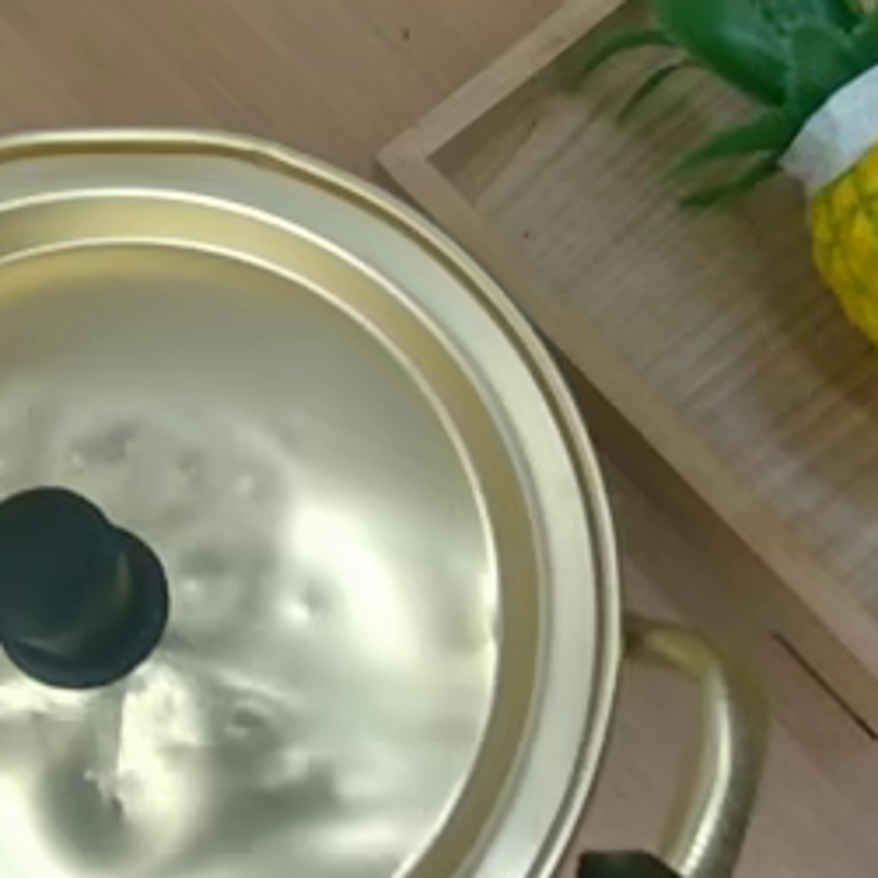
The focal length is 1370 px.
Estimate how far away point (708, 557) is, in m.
0.286
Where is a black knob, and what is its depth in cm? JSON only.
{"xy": [68, 585], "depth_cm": 19.5}
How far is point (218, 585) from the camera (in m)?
0.219
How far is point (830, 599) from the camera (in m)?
0.263
